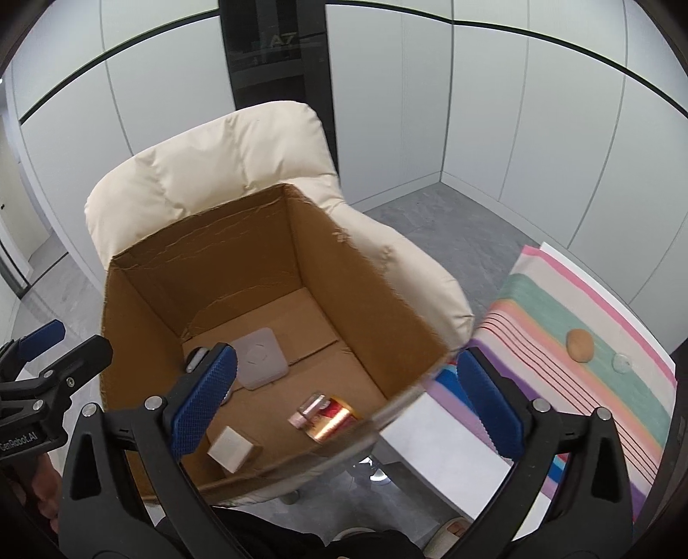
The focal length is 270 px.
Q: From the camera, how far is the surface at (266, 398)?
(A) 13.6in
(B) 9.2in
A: (A)
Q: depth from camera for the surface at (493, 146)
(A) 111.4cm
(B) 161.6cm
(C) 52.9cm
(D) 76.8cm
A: (A)
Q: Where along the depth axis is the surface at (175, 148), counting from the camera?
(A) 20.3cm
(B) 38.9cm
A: (B)
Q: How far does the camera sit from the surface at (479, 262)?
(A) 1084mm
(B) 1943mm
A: (A)
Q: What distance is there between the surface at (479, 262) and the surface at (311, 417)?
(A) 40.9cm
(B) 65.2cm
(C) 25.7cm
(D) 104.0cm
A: (D)
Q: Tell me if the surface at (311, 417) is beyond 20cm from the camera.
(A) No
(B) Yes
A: (B)
